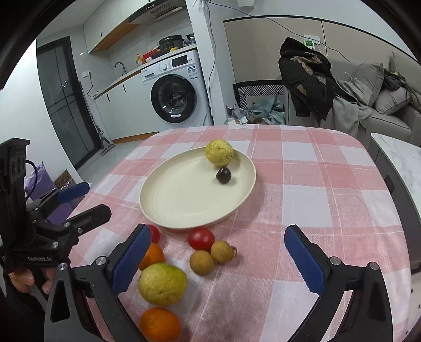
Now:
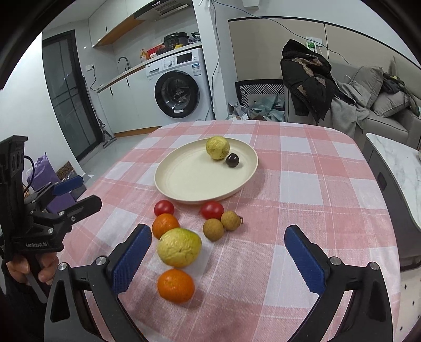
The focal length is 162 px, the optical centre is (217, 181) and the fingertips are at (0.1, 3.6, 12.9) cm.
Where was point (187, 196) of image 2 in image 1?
[173, 220]
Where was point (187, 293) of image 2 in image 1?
[171, 335]
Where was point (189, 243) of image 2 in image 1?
[171, 284]
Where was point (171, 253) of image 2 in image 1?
[151, 294]
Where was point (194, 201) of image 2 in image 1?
[180, 228]
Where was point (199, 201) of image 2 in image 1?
[186, 228]
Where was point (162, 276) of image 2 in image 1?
[145, 314]
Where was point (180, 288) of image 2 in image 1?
[162, 331]
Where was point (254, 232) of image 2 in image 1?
[250, 264]
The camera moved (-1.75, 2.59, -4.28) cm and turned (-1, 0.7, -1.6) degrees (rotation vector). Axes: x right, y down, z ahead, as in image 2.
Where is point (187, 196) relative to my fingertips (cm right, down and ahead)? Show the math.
Match in image 1: (173, 220)
Lens distortion: small
Without the rotation = (173, 220) rotated by (1, -0.7, 1.6) degrees = (170, 216)
Parallax in y = 216 − 196 = 20 px
Pixels from centre = 216 − 181 = 35 px
Depth = (focal length × move down − pixels from centre × move ahead) / parallax = (162 × 2.59 − 35 × (-4.28)) / 20 = (419.58 − (-149.8)) / 20 = 569.38 / 20 = 28.5 cm
Right of the camera = (x − centre x) × depth / focal length = (187 − 217) × 28.5 / 162 = -5.3 cm
Down from the camera = (y − centre y) × depth / focal length = (196 − 181) × 28.5 / 162 = 2.6 cm
From the fingertips = (right, down, depth) − fingertips = (-5.3, 2.6, 28.5) − (0.1, 3.6, 12.9) = (-5.4, -1.0, 15.6) cm
Is that point where the fingertips would close? no
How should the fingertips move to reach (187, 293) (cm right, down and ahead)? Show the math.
Match in image 1: (171, 335)
Lens distortion: too large to triangulate
Depth by eye ≈ 14.6 cm
Right of the camera ≈ -3.4 cm
Down from the camera ≈ 12.4 cm
From the fingertips = (right, down, depth) − fingertips = (-3.4, 12.4, 14.6) − (0.1, 3.6, 12.9) = (-3.5, 8.8, 1.7) cm
Is that point where the fingertips would close? no
